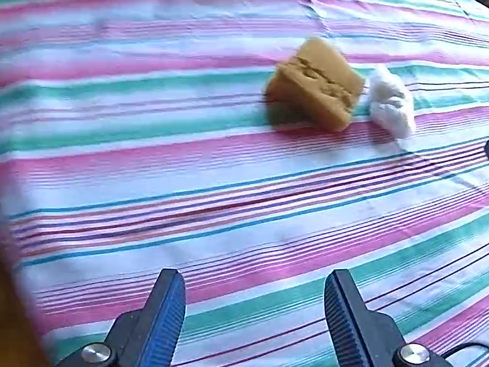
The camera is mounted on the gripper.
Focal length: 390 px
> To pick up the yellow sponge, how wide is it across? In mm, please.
68 mm
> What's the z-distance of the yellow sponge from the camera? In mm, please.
296 mm
